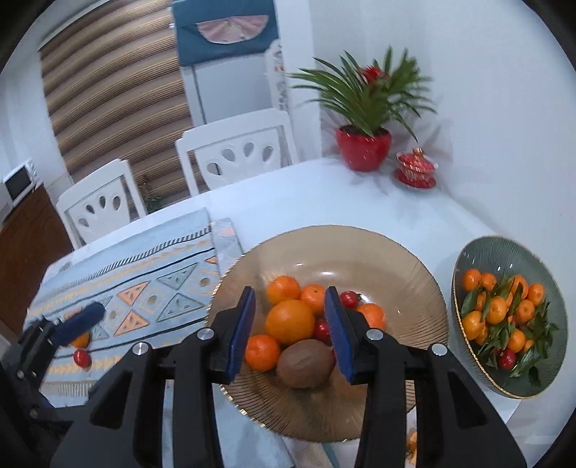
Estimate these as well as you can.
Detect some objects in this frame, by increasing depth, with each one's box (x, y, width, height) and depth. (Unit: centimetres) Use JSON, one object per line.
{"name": "orange fruit", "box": [244, 334, 37, 38], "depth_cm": 21.3}
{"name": "orange fruit", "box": [357, 303, 30, 28], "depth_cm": 23.1}
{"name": "orange fruit", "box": [265, 299, 50, 47], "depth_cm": 23.4}
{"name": "orange fruit", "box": [462, 269, 19, 23], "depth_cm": 23.7}
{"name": "red cherry tomato", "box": [339, 291, 20, 19], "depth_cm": 27.2}
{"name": "orange fruit", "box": [300, 284, 25, 32], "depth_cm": 27.5}
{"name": "orange fruit", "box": [266, 275, 35, 30], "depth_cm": 27.7}
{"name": "green potted plant", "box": [291, 47, 145, 125], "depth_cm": 42.1}
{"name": "red saucer", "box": [393, 168, 44, 22], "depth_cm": 49.8}
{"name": "red flower pot", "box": [336, 125, 56, 47], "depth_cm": 52.4}
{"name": "white chair", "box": [175, 108, 125, 88], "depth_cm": 64.5}

